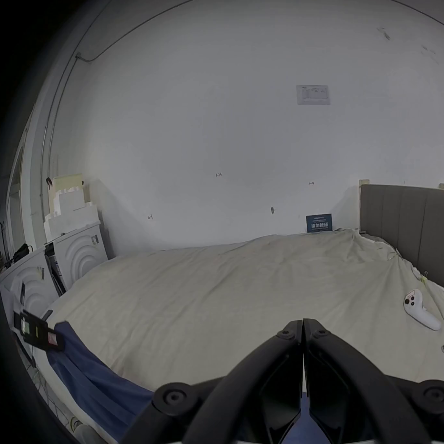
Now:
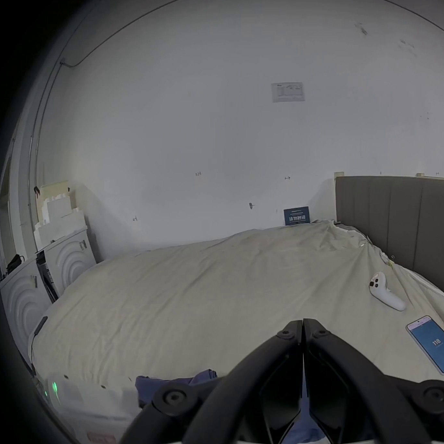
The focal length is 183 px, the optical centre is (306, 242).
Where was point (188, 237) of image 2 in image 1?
[205, 239]
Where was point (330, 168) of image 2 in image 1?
[354, 176]
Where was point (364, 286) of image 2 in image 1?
[398, 303]
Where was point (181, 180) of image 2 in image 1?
[201, 180]
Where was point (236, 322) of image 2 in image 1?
[263, 339]
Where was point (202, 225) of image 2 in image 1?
[221, 228]
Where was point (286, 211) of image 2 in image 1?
[308, 218]
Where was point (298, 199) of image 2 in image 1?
[322, 206]
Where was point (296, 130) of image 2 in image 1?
[321, 134]
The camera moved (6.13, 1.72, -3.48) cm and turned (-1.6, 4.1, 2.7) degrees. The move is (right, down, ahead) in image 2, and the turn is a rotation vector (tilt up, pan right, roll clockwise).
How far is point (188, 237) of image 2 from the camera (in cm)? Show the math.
In image 1: (205, 239)
Lens distortion: too large to triangulate
Depth ≈ 117.8 cm
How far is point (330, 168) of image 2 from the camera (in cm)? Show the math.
In image 1: (354, 176)
Lens distortion: small
Corrected for the turn = (354, 176) rotated by (1.6, -4.1, -2.7) degrees = (337, 169)
Parallax in x = 337 - 330 = 7 px, too small to triangulate
Depth ≈ 124.1 cm
